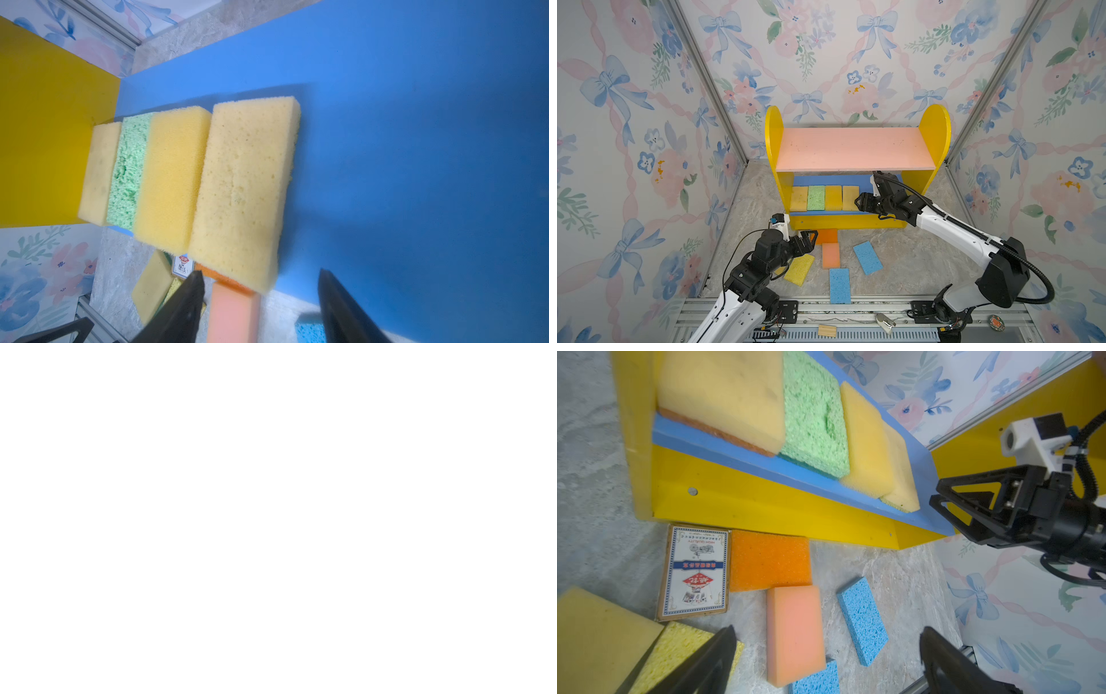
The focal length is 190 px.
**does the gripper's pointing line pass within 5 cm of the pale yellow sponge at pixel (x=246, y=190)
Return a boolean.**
True

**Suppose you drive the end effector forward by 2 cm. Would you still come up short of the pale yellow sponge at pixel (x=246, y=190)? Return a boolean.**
True

